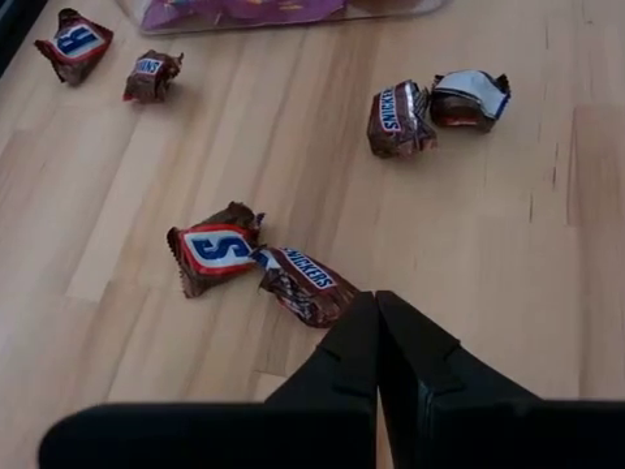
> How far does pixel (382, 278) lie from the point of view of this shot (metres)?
0.200 metres.
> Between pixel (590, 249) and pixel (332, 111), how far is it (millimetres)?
152 millimetres.
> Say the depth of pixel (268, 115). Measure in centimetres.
25.4 centimetres.
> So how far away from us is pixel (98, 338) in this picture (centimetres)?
21.6 centimetres.
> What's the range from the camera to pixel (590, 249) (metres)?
0.186 metres.
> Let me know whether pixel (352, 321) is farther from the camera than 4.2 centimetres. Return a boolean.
True
